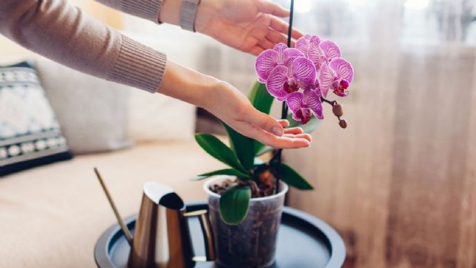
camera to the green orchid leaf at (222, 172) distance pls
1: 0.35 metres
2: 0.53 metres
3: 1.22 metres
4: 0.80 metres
3: 1.22 metres
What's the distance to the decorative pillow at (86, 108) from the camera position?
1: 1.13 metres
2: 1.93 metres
2: 1.93 metres
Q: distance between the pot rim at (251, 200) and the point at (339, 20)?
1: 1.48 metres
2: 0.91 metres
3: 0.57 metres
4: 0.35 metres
2: 0.91 metres
